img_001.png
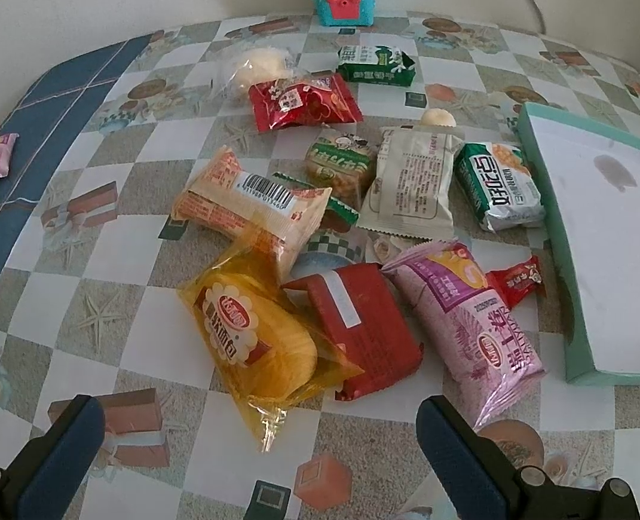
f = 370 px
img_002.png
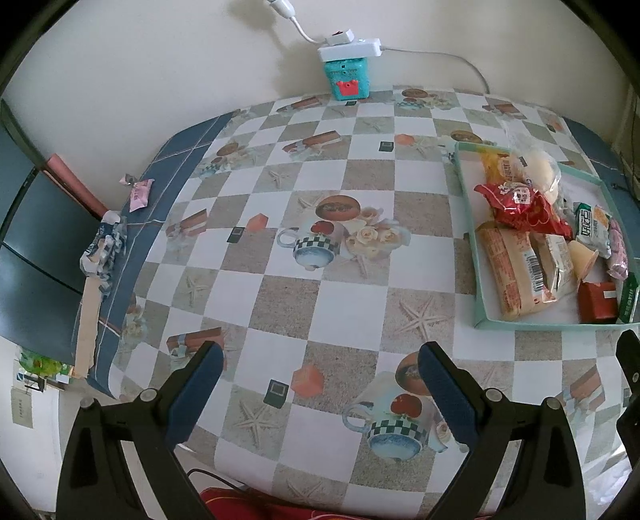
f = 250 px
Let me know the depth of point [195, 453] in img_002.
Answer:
19.0 centimeters.
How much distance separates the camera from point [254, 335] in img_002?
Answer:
23.8 centimeters.
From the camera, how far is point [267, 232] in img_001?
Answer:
21.1 centimeters.
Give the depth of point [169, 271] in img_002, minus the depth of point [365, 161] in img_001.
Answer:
6.5 centimeters.
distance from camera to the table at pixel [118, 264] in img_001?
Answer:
24.6 centimeters.
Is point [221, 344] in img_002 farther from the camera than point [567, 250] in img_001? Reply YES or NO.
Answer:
YES.
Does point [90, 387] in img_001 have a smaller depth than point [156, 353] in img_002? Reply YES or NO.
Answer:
YES.
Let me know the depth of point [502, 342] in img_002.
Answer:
17.1 centimeters.
